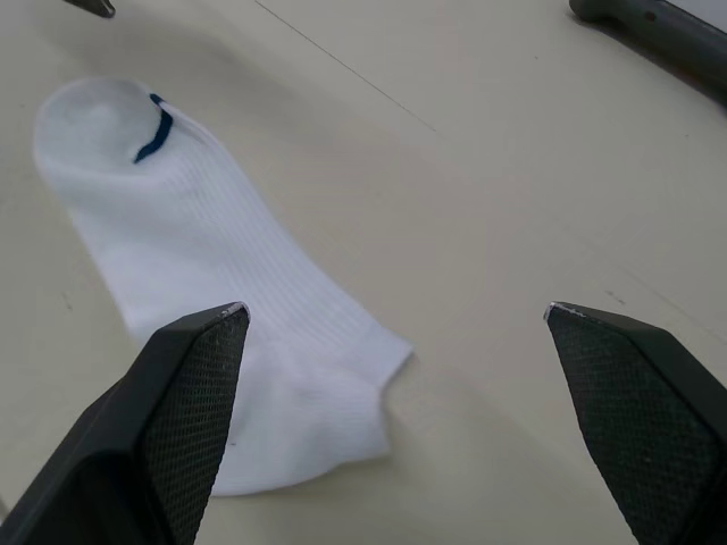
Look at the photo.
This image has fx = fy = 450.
At what distance from the camera does pixel column 281, row 262 appear? (Unit: centimeters) Answer: 20.1 cm
From pixel column 331, row 226, how far is pixel column 502, row 221? (Unit: centimeters) Answer: 9.7 cm
Which is closer to the camera if you compare pixel column 199, row 105 and pixel column 206, row 223? Answer: pixel column 206, row 223
Checking: how far is pixel column 502, row 221 from my camera right now? (Unit: centimeters) Answer: 24.6 cm
Say which is more distant from the camera: pixel column 108, row 273 or pixel column 331, row 226. Answer: pixel column 331, row 226
Find the real distance, not the image one, between pixel column 206, row 223 and pixel column 199, row 105. (Unit: centimeters) Answer: 8.7 cm
Estimate how far pixel column 93, row 209 lies from pixel column 281, row 262 in the physical scene. (Unit: centimeters) Answer: 8.7 cm
Estimate the camera's range to pixel column 93, row 209. (Unit: centimeters) Answer: 19.7 cm
